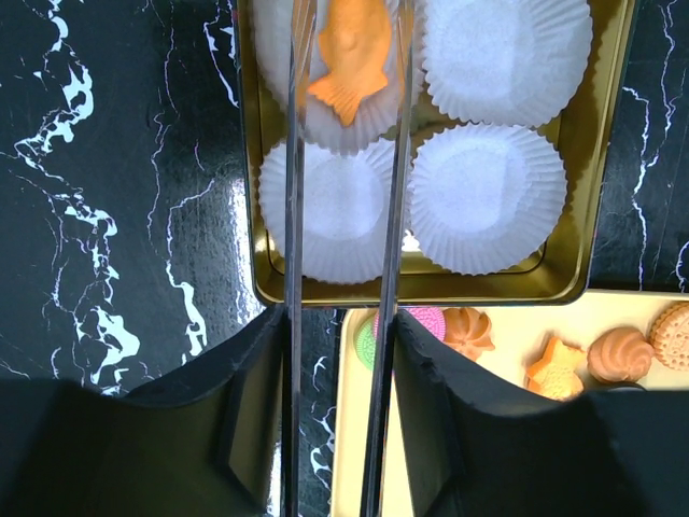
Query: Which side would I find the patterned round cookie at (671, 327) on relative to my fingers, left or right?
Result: right
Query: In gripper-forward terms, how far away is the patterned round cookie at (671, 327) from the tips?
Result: 5.9 cm
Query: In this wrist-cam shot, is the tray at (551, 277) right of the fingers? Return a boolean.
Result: true
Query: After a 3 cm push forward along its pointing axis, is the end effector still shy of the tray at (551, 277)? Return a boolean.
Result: true
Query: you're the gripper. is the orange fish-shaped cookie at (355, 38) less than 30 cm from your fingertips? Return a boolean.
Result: true
